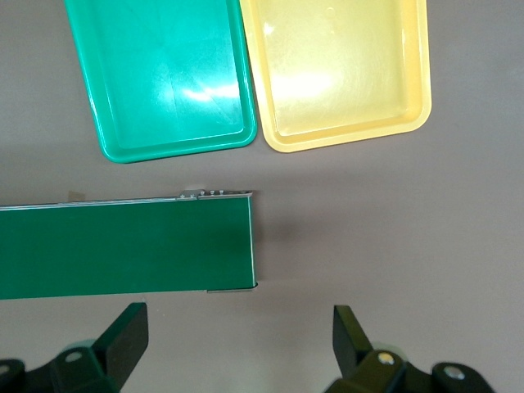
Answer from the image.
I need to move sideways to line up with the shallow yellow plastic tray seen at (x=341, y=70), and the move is 0.136m right.
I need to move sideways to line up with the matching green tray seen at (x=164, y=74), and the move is 0.143m left.
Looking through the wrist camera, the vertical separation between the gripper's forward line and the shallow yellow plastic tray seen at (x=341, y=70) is 0.220m up.
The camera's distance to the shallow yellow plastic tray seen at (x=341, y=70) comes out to 0.498m.
